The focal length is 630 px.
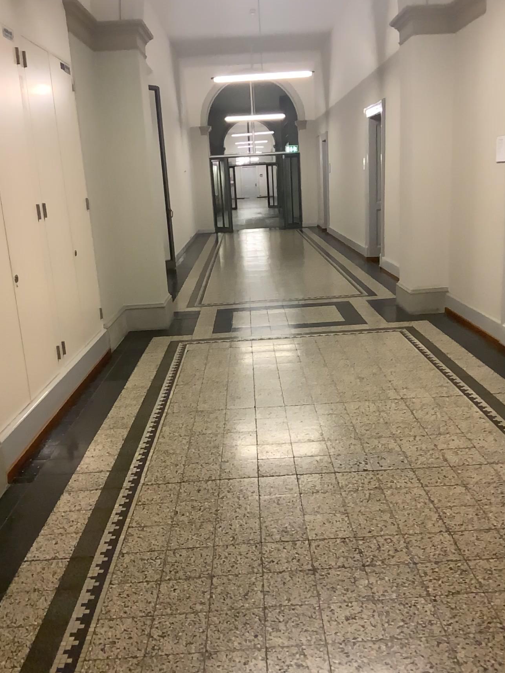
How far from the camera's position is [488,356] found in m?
4.92

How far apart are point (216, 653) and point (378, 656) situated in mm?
522

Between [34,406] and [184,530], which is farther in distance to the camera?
[34,406]

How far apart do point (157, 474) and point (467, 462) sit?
63.6 inches

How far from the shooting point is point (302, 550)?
259 centimetres

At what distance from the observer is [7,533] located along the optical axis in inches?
113

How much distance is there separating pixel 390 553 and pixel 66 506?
1.54 m

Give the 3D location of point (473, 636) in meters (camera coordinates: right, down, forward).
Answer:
(0.73, 0.98, 2.07)

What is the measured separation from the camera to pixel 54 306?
4.43 metres

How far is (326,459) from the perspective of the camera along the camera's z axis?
3390mm

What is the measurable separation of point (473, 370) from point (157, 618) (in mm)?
3152

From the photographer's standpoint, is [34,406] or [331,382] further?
[331,382]

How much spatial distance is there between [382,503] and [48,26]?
4.11 meters

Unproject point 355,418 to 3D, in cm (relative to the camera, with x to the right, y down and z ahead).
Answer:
(64, 51, 391)

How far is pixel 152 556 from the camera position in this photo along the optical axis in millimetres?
2626

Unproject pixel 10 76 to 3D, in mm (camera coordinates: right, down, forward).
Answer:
(-1408, -1516, 3634)

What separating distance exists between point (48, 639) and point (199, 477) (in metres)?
1.20

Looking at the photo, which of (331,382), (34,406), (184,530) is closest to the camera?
(184,530)

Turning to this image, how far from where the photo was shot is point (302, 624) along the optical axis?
217cm

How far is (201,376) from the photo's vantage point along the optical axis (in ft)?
15.6

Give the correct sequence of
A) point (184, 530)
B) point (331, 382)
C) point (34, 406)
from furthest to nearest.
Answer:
point (331, 382), point (34, 406), point (184, 530)

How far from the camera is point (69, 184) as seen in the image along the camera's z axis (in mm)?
4927
